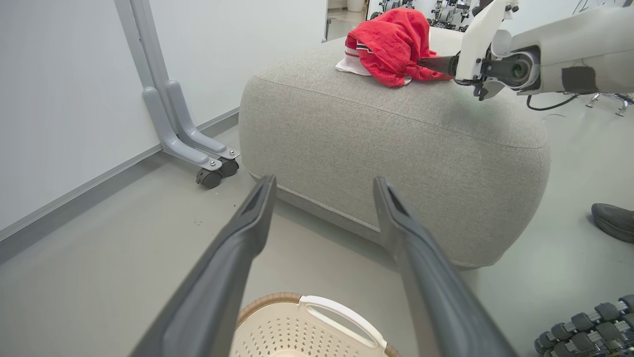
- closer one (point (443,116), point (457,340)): Point (457,340)
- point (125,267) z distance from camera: 18.6 inches
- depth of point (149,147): 26.0 inches
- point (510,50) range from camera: 10.8 inches
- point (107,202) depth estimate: 23.5 inches
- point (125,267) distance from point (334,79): 21.6 inches
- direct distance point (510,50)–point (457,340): 13.6 inches
